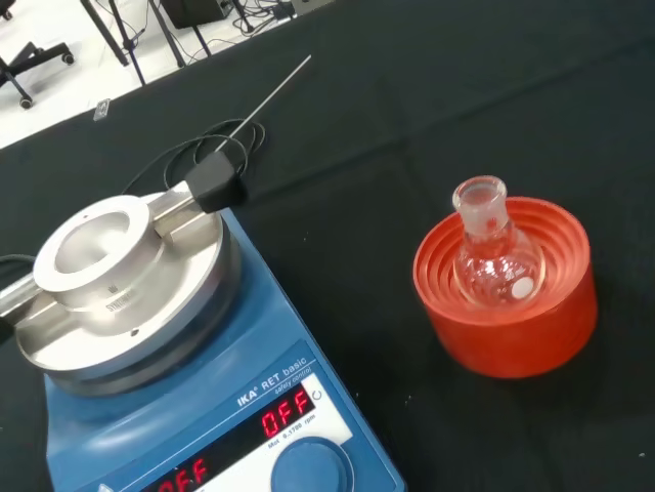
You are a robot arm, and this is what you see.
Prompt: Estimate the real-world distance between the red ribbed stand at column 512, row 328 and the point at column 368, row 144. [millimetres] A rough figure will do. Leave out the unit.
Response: 274

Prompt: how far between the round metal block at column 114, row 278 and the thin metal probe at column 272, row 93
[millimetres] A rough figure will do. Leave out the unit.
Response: 370

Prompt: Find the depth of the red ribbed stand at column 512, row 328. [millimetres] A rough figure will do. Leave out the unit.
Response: 313

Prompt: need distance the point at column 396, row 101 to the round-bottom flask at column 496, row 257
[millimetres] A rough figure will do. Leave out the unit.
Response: 284

